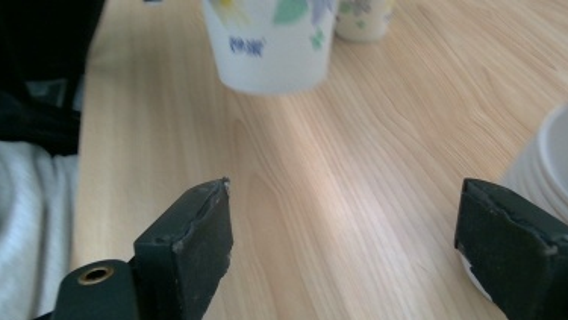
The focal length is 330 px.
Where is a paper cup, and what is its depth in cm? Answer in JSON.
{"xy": [270, 34], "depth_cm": 12.5}
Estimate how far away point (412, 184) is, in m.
0.229
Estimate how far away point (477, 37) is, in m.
0.321
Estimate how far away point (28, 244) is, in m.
0.196
